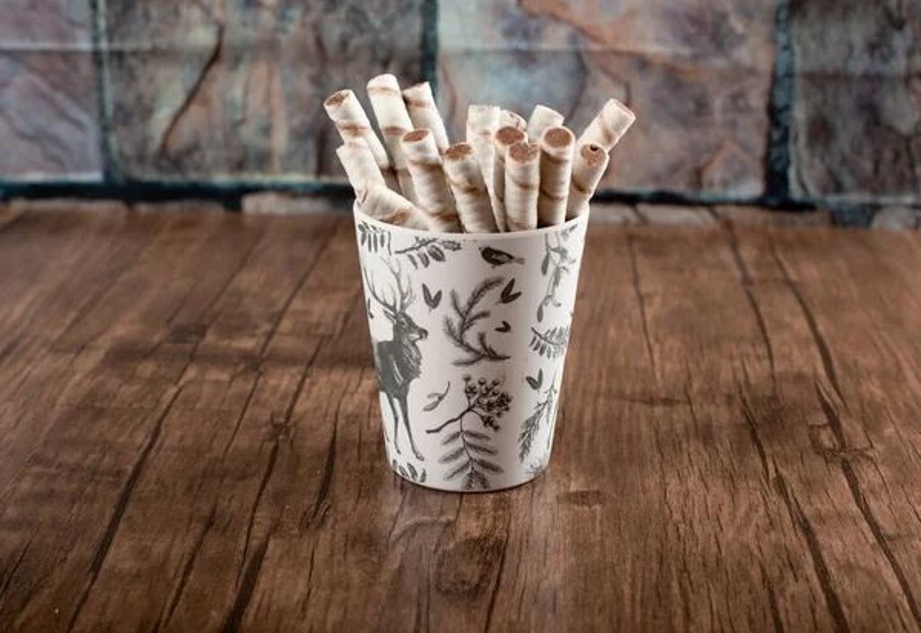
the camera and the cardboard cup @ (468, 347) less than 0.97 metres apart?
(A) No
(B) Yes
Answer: (B)
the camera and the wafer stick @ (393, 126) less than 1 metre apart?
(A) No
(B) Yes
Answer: (B)
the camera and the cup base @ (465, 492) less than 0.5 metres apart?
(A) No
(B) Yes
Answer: (A)
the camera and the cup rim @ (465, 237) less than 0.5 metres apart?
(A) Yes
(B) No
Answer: (B)
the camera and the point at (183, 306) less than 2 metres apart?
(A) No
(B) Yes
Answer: (B)
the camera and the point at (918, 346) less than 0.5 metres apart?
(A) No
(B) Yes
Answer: (A)
